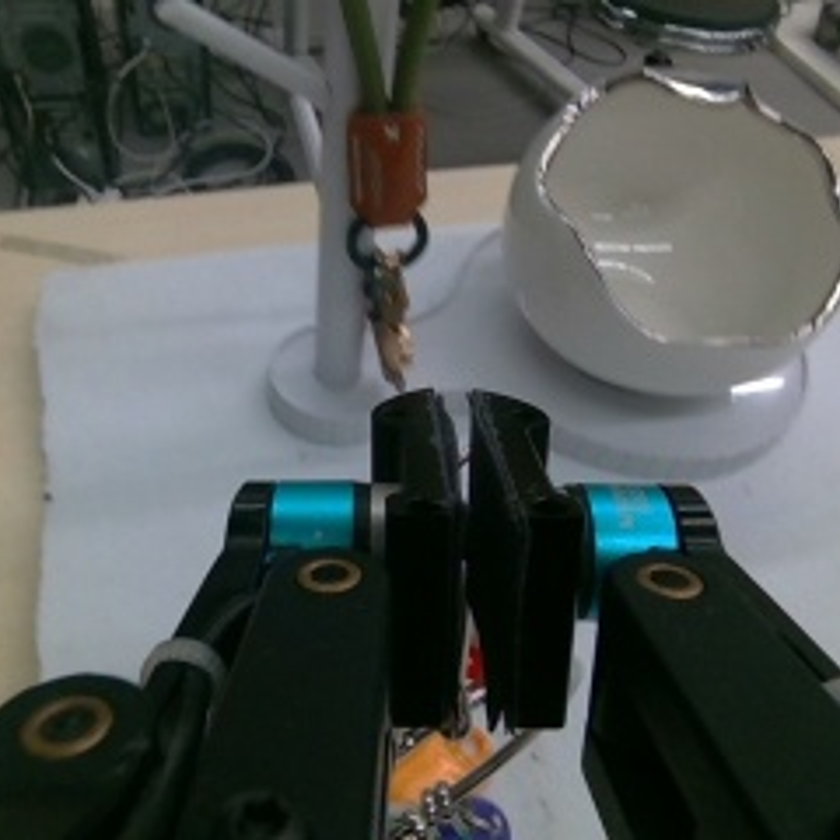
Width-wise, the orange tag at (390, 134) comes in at 22mm.
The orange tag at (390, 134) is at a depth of 216mm.
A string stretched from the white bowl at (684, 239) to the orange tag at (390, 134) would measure 193mm.
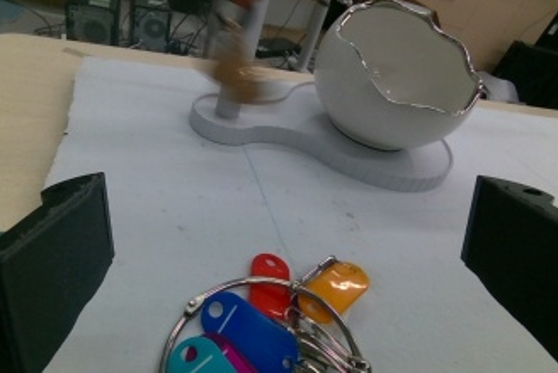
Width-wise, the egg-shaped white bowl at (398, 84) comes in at 126mm.
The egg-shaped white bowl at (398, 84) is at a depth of 363mm.
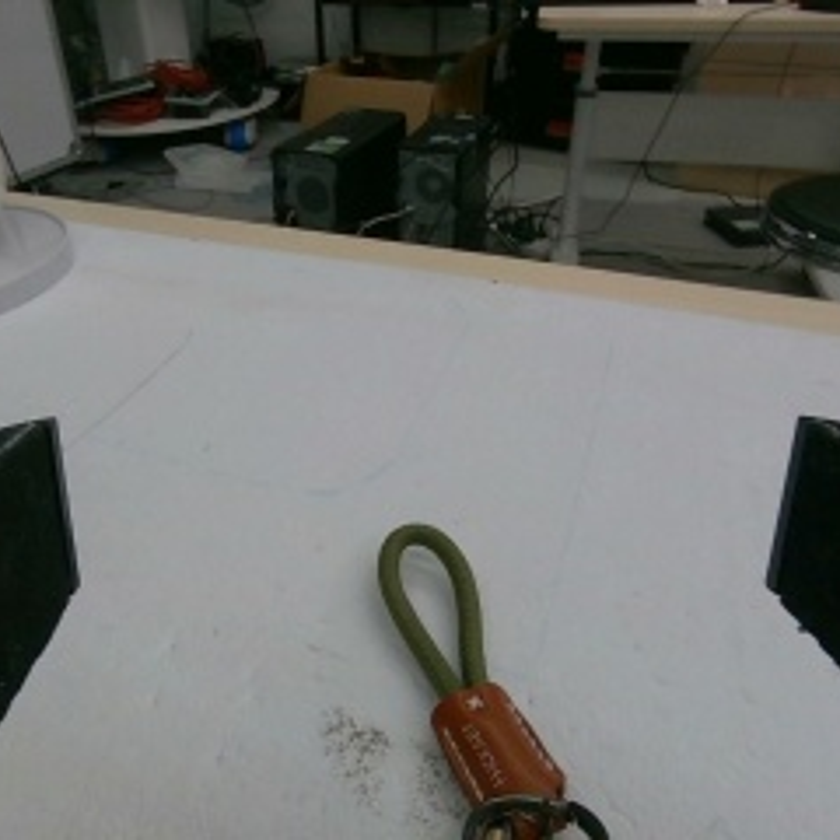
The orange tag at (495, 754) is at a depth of 191mm.
